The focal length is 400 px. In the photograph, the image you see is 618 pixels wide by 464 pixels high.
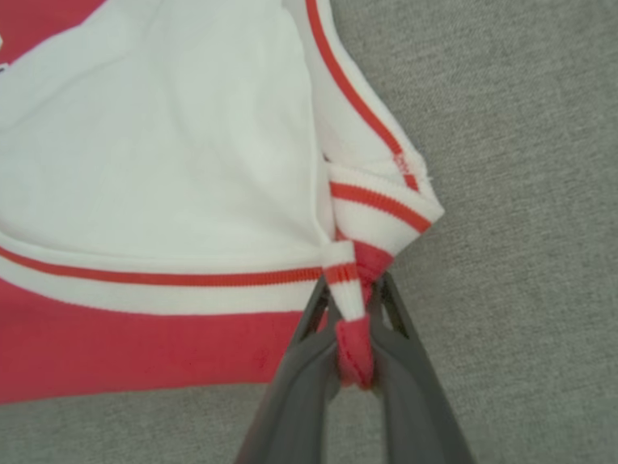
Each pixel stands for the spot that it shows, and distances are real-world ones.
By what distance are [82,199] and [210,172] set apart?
0.05 metres

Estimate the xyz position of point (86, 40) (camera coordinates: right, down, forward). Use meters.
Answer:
(-0.079, -0.069, 0.150)

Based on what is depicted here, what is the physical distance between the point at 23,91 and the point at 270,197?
10.8cm

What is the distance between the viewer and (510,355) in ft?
0.37

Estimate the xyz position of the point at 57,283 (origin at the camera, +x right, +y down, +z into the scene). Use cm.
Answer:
(-8.7, 1.8, 14.4)

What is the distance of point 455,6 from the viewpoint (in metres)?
0.13

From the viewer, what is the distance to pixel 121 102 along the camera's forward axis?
0.14m

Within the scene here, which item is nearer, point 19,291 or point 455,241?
point 455,241

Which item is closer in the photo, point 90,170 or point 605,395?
point 605,395

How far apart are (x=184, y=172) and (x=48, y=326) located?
78 millimetres

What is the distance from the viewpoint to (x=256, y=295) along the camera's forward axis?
0.13 m

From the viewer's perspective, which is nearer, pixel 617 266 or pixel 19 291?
pixel 617 266

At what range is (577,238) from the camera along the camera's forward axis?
110 mm

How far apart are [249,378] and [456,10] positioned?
136 millimetres

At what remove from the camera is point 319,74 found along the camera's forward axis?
5.02 inches

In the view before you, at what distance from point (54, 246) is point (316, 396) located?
0.393ft

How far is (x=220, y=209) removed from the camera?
128 millimetres

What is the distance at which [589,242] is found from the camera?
110mm

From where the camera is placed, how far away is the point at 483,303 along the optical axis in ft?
0.38

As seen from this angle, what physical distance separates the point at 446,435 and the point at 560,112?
0.10 metres

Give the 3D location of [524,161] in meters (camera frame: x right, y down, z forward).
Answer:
(0.065, -0.021, 0.116)
